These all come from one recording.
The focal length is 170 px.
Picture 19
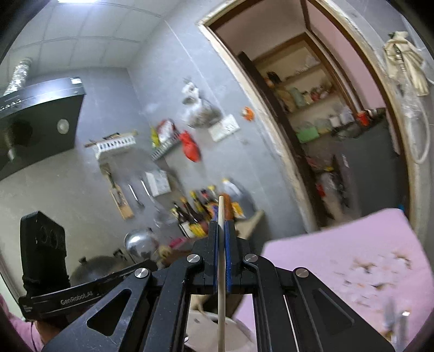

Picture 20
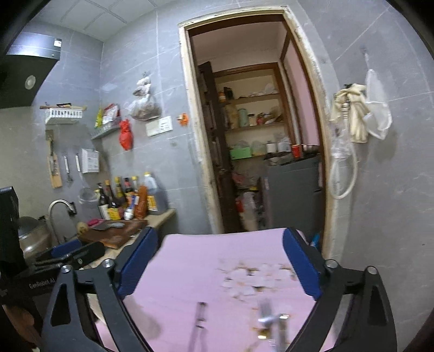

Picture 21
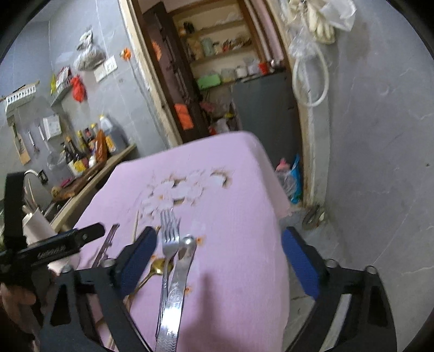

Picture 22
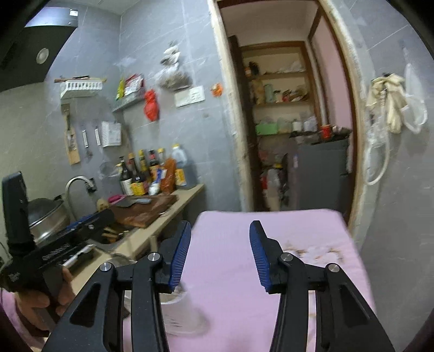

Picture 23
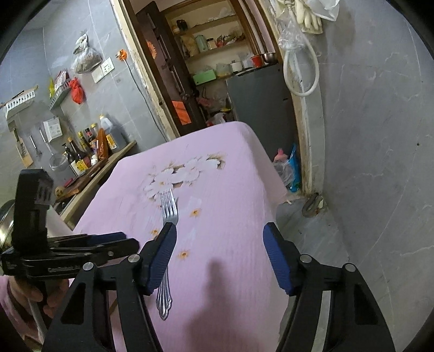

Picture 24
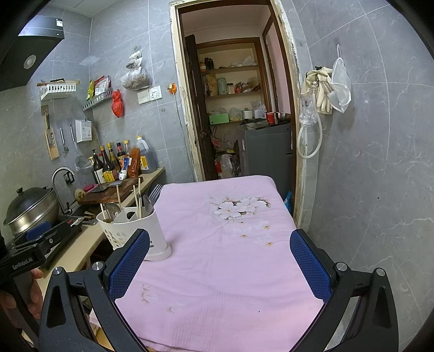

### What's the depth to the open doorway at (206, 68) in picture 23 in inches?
~67.5 in

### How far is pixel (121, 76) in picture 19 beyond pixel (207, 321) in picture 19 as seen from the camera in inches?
~32.3 in

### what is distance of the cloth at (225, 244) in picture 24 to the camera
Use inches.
~15.9 in

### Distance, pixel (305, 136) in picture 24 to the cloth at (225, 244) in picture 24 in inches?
~35.3 in

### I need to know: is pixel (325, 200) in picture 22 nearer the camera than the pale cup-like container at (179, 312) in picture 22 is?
no

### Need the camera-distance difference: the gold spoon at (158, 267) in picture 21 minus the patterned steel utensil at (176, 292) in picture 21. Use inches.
~1.3 in

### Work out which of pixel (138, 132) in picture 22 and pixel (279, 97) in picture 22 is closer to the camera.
pixel (138, 132) in picture 22

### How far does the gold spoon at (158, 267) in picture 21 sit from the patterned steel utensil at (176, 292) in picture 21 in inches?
~1.8 in

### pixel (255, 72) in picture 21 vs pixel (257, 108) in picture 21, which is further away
pixel (255, 72) in picture 21

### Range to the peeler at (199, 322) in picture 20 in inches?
~9.7 in

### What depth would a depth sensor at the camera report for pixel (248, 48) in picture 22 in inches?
~61.5 in

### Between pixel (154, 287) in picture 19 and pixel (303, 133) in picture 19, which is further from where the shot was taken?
pixel (303, 133) in picture 19

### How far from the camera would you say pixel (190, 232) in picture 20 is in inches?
~40.0 in

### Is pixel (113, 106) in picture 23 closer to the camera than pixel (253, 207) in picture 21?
no

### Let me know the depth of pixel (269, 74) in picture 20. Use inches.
~72.8 in

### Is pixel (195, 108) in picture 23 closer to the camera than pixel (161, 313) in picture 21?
no

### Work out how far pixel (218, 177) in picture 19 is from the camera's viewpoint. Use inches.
~39.7 in

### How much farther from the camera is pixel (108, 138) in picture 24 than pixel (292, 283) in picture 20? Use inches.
28.8 in

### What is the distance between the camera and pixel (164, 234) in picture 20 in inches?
~41.5 in

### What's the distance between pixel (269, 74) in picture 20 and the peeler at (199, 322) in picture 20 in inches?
~97.9 in

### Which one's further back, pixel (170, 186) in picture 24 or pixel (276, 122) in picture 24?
pixel (276, 122) in picture 24

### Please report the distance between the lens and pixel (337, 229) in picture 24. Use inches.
~30.4 in

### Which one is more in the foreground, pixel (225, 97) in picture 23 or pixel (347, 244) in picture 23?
pixel (347, 244) in picture 23

